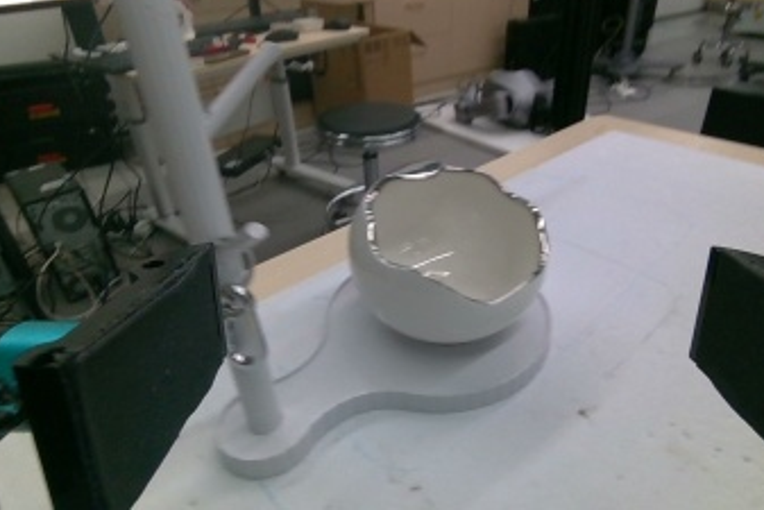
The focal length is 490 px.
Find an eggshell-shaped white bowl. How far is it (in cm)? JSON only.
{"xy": [450, 239], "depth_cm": 38.8}
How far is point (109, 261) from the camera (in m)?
1.560
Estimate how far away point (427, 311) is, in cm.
29.4
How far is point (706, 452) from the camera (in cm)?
27.9
